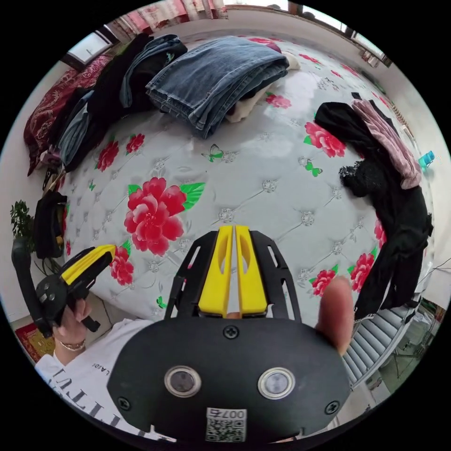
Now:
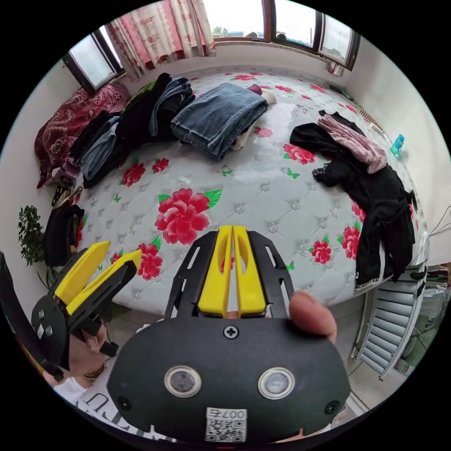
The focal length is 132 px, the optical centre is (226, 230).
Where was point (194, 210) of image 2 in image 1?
[166, 210]
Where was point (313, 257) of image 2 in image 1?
[312, 288]
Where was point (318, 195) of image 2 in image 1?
[341, 206]
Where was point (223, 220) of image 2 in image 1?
[202, 229]
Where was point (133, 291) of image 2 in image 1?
[111, 293]
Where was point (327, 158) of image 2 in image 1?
[360, 155]
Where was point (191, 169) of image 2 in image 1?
[169, 149]
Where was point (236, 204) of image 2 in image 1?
[221, 208]
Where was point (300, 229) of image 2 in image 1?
[307, 253]
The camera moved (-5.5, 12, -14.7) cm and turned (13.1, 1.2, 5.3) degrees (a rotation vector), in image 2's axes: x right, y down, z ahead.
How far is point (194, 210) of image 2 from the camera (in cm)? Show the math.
Same point in image 1: (166, 210)
Lens distortion: small
Without the rotation = (166, 210) rotated by (-13.1, -1.2, -5.3) degrees = (163, 246)
Parallax in y = 246 - 210 = 36 px
Pixels from centre = 246 - 230 = 16 px
Depth = (focal length * move down - pixels from centre * move ahead) / parallax = (132 * 12 - 16 * (-14.7)) / 36 = (1584 - (-235.2)) / 36 = 1819.2 / 36 = 50.5 cm
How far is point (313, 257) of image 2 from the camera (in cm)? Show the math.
Same point in image 1: (312, 288)
Lens distortion: too large to triangulate
Depth by eye ≈ 42.5 cm
